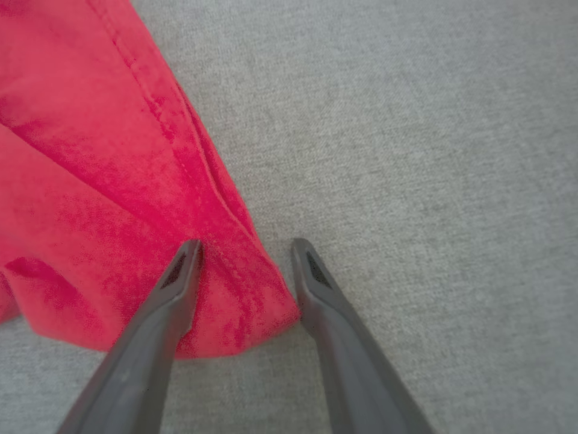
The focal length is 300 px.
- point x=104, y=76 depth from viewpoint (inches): 5.0
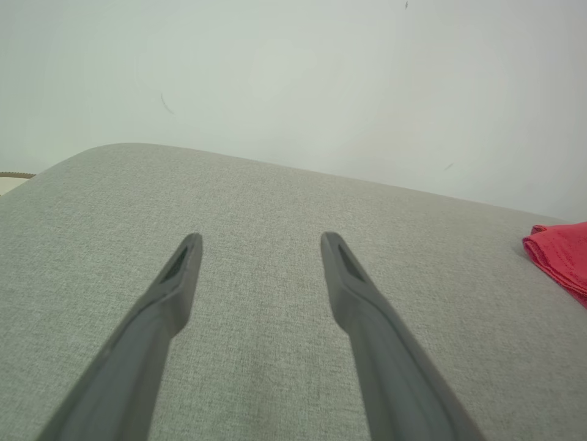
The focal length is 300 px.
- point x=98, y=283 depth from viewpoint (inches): 7.3
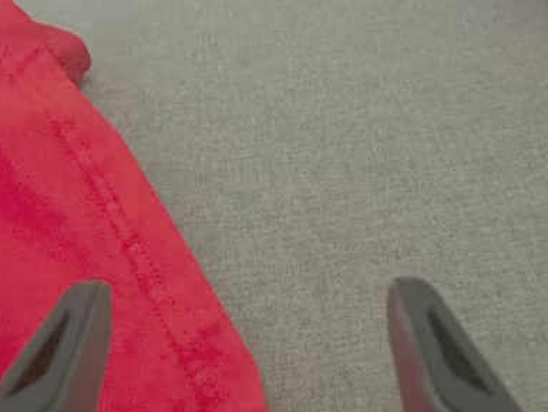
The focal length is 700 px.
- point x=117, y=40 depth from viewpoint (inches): 12.6
